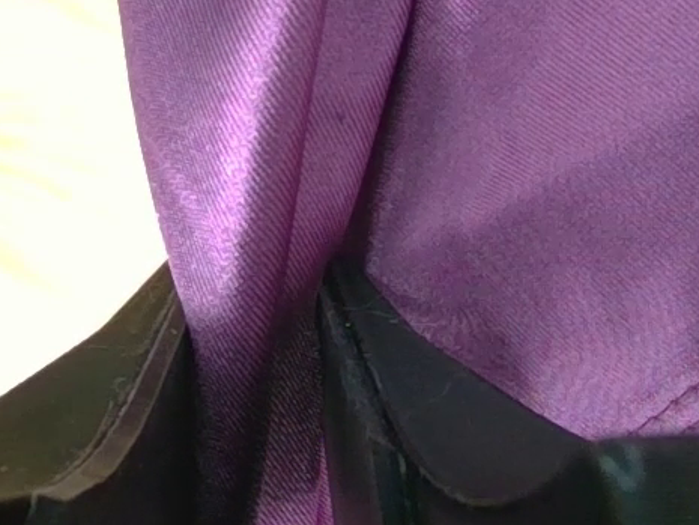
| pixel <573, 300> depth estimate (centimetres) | 14 |
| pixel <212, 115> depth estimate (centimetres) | 11 |
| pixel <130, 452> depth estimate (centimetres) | 8 |
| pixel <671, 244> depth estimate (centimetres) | 13 |
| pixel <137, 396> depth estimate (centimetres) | 9 |
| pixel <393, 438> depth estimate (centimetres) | 8 |
